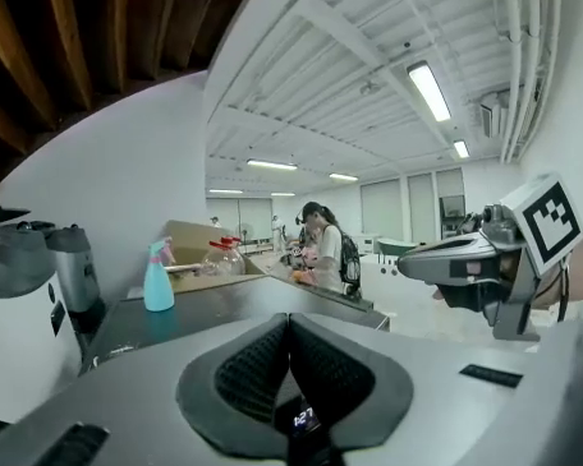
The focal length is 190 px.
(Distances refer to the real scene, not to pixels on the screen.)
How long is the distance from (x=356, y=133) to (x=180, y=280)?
3.49 meters

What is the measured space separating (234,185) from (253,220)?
1.07m

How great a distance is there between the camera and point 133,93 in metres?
0.99

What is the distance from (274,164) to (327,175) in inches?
59.50

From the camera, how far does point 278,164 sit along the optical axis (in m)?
3.84

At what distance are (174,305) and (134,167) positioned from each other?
1.26 meters

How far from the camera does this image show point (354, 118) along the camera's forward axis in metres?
2.58

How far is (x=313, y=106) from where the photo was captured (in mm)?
2216

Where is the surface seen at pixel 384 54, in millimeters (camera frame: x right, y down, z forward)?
(876, -1652, 1274)

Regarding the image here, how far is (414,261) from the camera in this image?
170 mm

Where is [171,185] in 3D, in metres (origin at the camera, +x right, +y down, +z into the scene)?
(-0.968, -0.374, 1.384)

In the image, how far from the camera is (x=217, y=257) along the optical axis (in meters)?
0.98

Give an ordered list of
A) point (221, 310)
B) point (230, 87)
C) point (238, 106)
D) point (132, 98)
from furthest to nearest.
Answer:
point (238, 106)
point (230, 87)
point (132, 98)
point (221, 310)

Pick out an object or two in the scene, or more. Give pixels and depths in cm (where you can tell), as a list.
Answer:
- small lit display [303, 415]
- person [327, 252]: 159.6 cm
- blue spray bottle [157, 276]: 46.3 cm

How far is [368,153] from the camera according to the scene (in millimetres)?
3928

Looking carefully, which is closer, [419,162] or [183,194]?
[183,194]

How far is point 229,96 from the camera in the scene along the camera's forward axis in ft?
6.27

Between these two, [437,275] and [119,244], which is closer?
[437,275]
